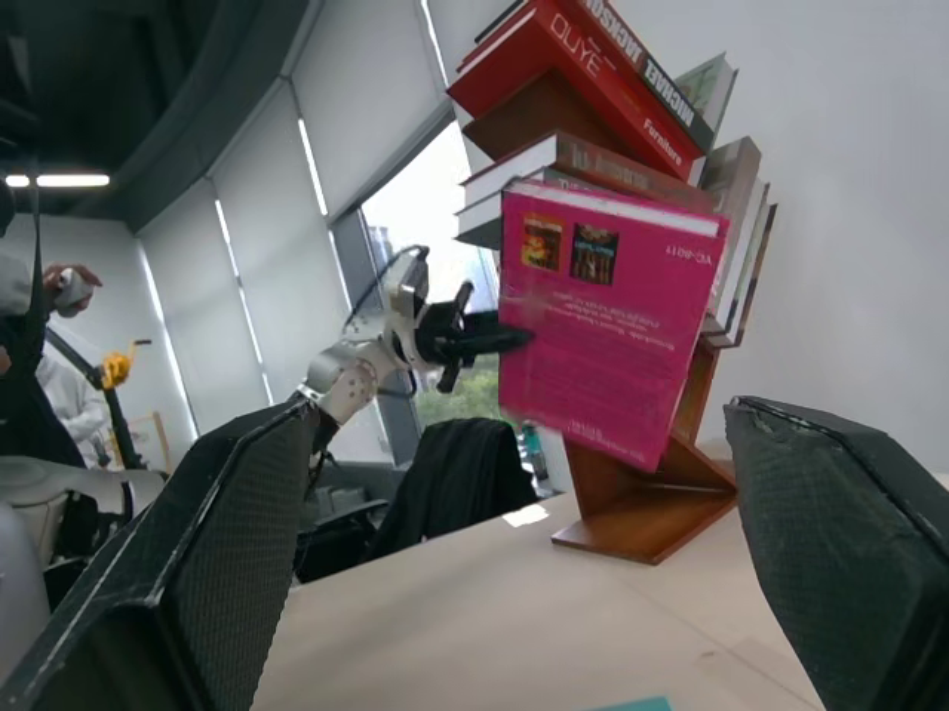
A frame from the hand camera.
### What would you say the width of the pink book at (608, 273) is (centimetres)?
16.2

